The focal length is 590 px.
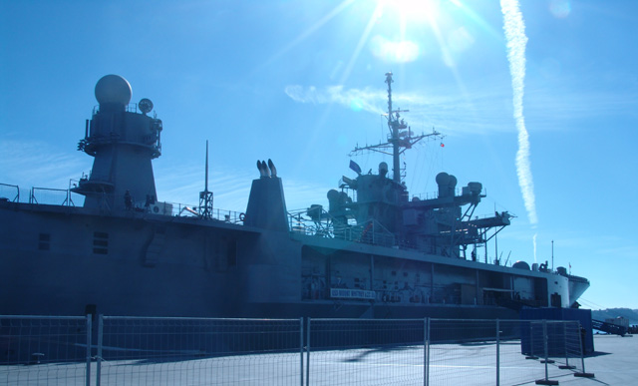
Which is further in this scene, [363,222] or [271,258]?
[363,222]

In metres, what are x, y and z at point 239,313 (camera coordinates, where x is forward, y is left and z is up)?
(27.14, 3.63, -5.53)

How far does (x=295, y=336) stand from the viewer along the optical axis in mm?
25469

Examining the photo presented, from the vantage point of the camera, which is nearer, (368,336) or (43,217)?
(43,217)

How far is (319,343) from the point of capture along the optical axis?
26844 mm

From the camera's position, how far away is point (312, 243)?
29312mm

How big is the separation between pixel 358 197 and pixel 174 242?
18.8 m

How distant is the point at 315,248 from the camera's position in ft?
100

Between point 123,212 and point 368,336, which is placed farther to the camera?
point 368,336

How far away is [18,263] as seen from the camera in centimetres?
2139

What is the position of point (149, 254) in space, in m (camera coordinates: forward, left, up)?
(24.31, 6.98, -2.54)

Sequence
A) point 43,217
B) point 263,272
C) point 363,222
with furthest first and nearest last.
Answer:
point 363,222
point 263,272
point 43,217

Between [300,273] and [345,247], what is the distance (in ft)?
13.1

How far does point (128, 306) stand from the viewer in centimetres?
2359

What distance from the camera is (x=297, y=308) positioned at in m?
27.4

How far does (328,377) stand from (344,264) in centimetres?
1990

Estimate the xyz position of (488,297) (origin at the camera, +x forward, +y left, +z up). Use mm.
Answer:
(45719, -13122, -8081)

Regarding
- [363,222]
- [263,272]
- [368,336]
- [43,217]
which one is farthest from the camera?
[363,222]

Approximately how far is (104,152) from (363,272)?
1565 centimetres

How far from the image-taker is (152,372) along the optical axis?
12570 mm

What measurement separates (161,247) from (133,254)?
121 cm

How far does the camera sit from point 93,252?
2327 cm

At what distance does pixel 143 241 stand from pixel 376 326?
13020 mm
